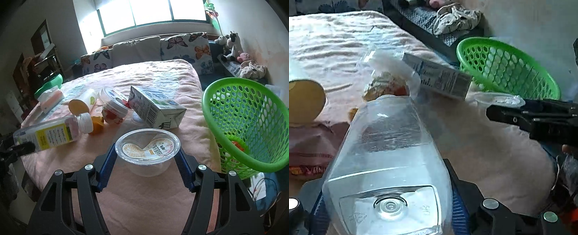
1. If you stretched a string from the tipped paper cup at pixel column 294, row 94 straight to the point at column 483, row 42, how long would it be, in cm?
around 48.5cm
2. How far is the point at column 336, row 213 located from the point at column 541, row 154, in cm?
around 33.0cm
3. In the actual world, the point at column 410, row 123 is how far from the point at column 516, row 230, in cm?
around 9.3cm
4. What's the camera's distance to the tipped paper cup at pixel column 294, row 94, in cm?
around 19.7cm
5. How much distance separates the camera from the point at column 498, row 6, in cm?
around 108.7cm
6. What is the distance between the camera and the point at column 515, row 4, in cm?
around 100.2cm
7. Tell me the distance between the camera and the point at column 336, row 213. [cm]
around 8.3cm
